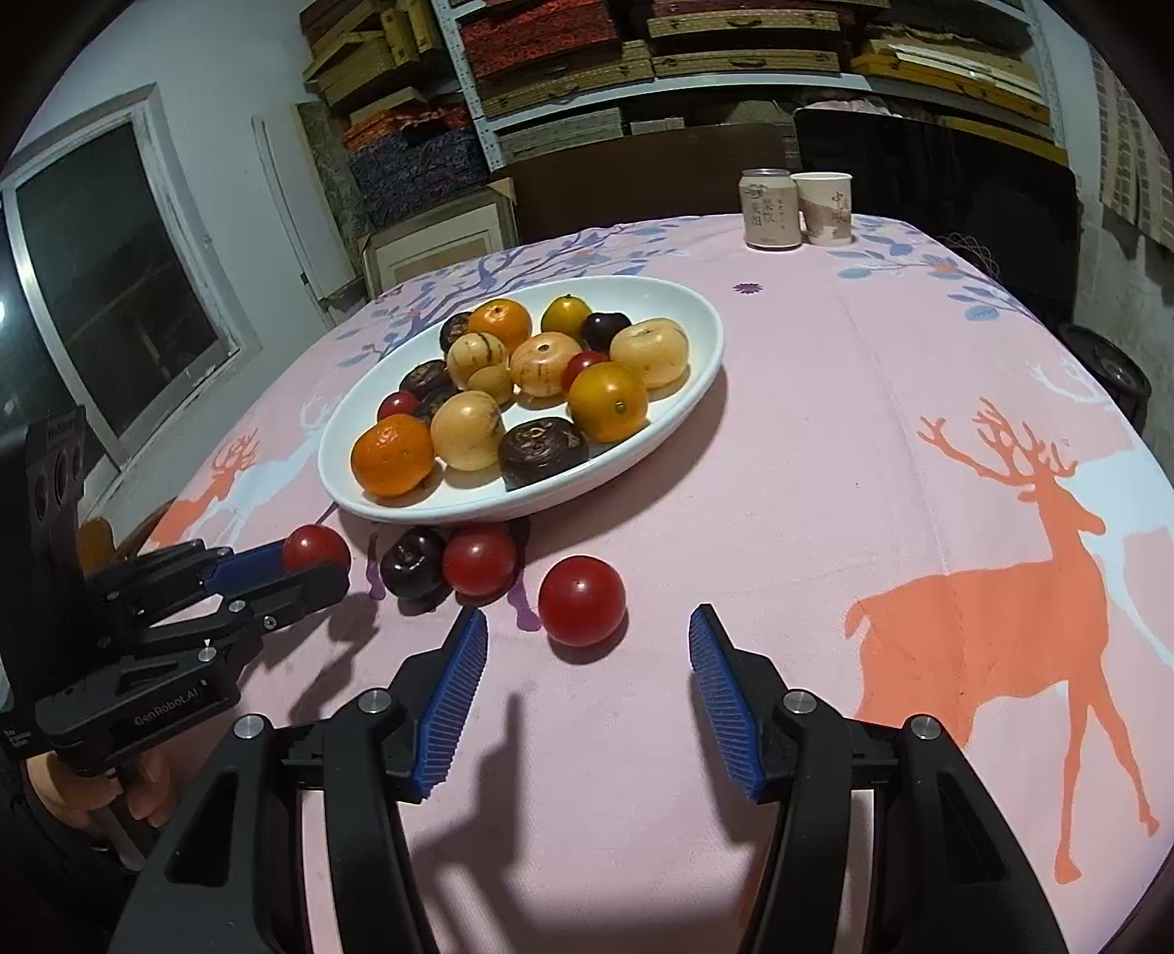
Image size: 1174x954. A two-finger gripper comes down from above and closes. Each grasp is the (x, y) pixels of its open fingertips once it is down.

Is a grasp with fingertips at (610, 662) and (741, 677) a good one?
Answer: No

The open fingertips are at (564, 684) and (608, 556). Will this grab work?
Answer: Yes

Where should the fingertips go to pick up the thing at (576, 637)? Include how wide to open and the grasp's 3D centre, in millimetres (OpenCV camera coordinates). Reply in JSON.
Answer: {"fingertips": [[522, 647], [655, 582]], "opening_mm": 53, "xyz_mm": [0, 41, 158]}

